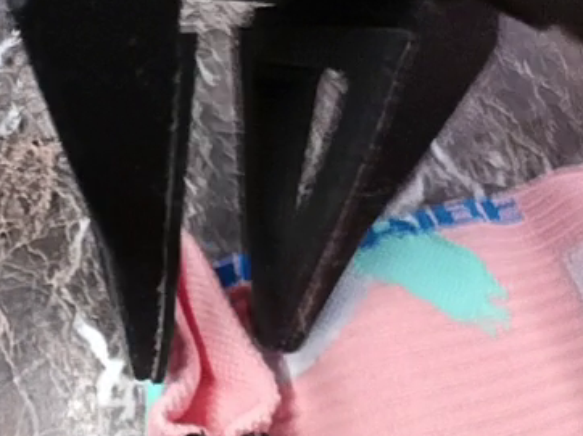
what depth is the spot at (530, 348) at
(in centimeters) Looks like 12.0 cm.
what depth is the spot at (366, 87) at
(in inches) Approximately 3.4 in.
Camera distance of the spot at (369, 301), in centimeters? The depth is 12.9 cm.
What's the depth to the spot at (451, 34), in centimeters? It's 7.8 cm away.
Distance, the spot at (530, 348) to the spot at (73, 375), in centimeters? I get 11.1 cm.
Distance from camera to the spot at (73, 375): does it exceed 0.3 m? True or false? false
